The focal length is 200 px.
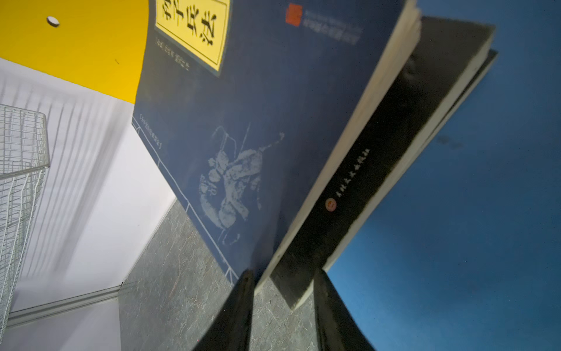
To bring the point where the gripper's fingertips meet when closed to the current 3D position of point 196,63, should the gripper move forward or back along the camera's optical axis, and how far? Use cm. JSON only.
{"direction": "forward", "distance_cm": 2.9}

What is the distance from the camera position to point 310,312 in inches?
10.89

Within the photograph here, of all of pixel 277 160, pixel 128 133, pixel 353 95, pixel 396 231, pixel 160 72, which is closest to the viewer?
pixel 353 95

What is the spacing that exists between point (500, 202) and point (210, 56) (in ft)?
0.513

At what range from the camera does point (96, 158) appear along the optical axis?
1.377ft

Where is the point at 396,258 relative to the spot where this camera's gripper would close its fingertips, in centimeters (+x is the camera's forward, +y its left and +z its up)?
(0.9, -6.0, 0.6)

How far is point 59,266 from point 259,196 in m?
0.839

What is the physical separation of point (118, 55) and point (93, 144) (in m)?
0.341

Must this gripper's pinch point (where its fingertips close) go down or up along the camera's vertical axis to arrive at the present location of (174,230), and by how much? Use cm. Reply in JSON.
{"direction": "down", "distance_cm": 11.1}

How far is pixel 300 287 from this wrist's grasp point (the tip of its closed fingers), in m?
0.011

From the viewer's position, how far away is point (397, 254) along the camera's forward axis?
0.103 meters

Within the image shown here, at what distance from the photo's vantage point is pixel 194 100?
12.7cm

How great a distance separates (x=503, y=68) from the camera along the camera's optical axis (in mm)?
87

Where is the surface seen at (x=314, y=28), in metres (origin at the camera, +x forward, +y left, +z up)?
(0.068, -0.011, 0.045)

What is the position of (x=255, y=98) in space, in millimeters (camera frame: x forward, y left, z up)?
(92, 13, 31)

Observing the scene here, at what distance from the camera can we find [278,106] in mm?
83

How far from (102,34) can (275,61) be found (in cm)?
16.9

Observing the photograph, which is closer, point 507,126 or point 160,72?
point 507,126

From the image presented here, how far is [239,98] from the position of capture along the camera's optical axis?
99mm

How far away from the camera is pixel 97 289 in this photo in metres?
0.737

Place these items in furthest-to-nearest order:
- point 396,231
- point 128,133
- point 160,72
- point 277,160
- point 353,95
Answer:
point 128,133 → point 160,72 → point 396,231 → point 277,160 → point 353,95

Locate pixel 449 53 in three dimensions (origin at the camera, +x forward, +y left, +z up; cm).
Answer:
(7.6, -6.4, 4.2)

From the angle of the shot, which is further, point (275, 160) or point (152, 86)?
point (152, 86)

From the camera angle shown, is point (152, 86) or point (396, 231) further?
point (152, 86)

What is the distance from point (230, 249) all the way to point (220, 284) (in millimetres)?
359

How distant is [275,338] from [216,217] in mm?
292

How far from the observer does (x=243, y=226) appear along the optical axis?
0.329 ft
